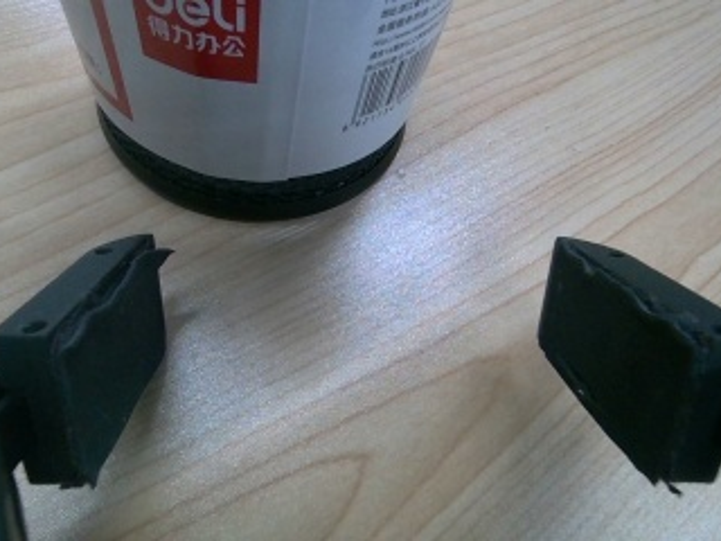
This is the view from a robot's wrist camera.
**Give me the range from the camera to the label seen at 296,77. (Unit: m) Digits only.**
0.082

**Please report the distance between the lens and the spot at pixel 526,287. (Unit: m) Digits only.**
0.124

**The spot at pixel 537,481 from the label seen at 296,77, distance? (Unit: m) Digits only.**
0.092

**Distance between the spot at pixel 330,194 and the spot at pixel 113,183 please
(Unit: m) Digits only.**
0.053

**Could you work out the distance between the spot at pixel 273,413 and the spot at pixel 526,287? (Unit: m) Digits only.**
0.069

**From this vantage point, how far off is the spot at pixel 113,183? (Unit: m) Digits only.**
0.114

